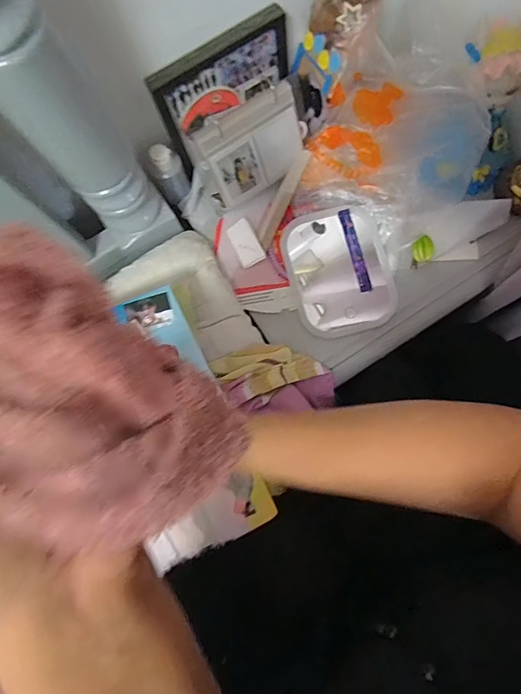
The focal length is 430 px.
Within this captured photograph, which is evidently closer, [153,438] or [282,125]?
[153,438]

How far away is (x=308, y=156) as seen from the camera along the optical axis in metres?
0.600

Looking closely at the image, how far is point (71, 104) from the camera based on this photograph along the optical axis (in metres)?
0.367

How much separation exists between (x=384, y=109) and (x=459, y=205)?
0.163m

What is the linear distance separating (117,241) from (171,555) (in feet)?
1.285

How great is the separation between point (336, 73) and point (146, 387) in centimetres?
57.0

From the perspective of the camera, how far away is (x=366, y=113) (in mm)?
565

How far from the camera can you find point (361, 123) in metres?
0.579

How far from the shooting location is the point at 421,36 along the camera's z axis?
0.408m

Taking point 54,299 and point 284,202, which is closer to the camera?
point 54,299

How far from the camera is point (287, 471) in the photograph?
1.038 ft

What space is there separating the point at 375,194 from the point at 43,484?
585mm

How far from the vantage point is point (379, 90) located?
536 mm

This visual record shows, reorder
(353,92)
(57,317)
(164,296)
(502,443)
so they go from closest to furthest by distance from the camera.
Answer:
1. (57,317)
2. (502,443)
3. (164,296)
4. (353,92)

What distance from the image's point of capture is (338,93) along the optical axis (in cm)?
55.4

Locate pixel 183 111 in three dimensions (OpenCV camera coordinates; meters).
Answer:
(-0.097, -0.296, 0.529)

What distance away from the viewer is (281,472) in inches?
12.44

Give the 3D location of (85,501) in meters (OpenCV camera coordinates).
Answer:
(-0.053, 0.047, 0.133)

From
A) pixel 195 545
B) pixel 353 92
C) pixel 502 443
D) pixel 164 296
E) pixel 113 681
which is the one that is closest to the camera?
pixel 113 681

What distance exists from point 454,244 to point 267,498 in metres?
0.444

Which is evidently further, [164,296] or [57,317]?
[164,296]

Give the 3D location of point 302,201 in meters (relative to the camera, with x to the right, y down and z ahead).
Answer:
(0.062, -0.213, 0.616)

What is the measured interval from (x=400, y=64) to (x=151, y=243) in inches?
14.79
